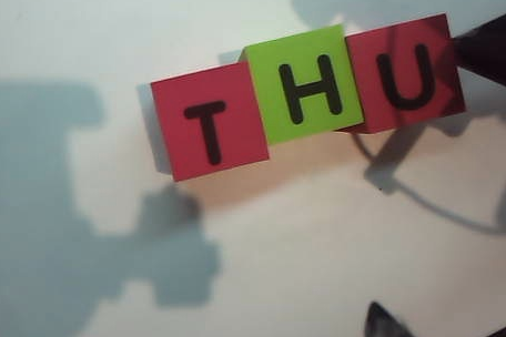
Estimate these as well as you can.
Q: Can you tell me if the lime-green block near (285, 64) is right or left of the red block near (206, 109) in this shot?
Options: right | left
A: right
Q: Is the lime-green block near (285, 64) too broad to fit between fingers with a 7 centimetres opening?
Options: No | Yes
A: No
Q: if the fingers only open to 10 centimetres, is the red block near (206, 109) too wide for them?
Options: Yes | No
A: No
